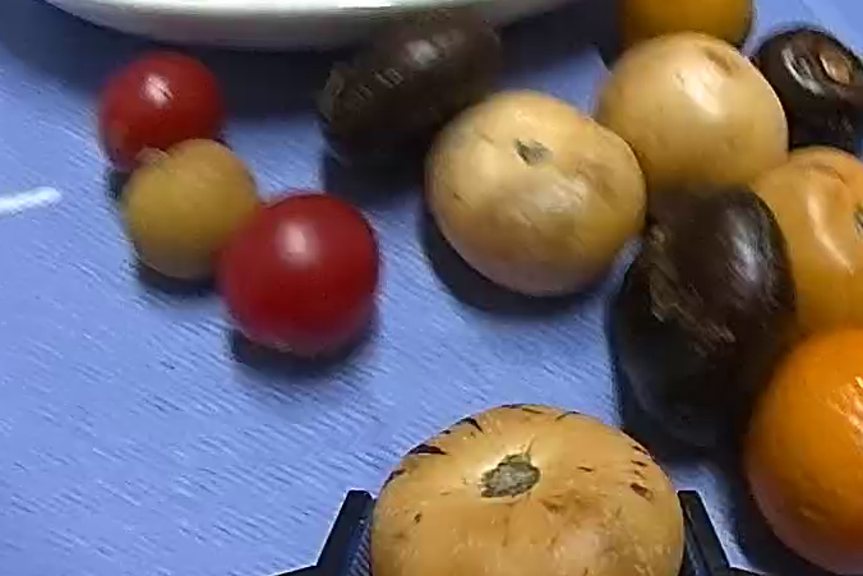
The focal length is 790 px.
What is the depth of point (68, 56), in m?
0.188
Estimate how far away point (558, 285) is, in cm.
15.2
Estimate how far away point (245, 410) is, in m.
0.144
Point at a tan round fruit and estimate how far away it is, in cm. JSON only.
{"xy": [525, 535], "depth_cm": 9.6}
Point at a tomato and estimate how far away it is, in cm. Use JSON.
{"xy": [299, 276], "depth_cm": 13.6}
